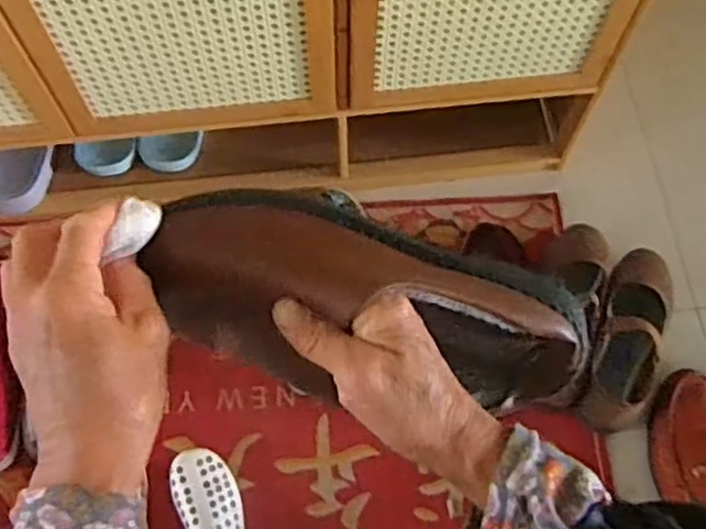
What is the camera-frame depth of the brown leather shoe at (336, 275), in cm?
38.5
